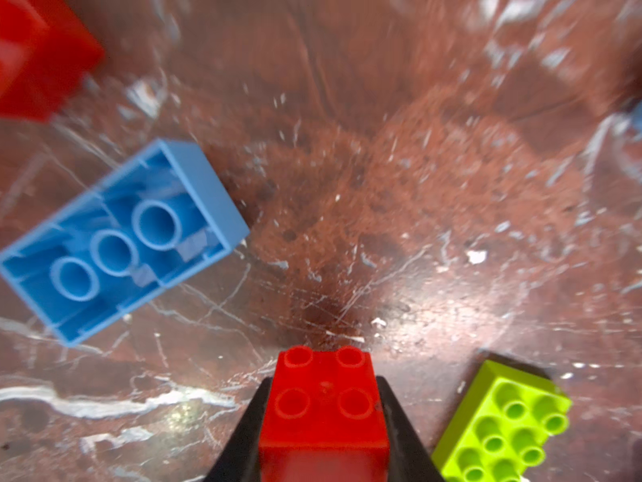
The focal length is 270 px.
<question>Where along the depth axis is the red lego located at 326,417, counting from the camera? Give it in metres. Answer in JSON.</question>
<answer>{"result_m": 0.071}</answer>
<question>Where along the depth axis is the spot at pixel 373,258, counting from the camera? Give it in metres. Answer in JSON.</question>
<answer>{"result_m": 0.100}</answer>
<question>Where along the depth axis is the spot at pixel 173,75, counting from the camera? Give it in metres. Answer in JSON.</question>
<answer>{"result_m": 0.086}</answer>
